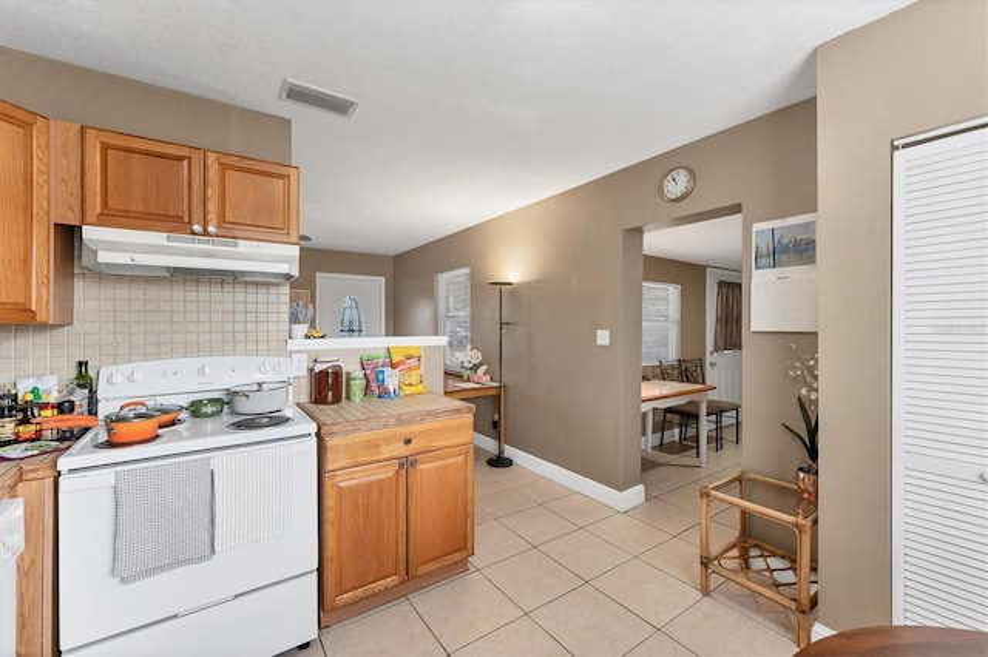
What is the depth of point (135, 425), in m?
1.493
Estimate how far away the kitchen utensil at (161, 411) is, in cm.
174.1
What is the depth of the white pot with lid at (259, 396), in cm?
192.2
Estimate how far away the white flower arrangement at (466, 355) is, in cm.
435.5
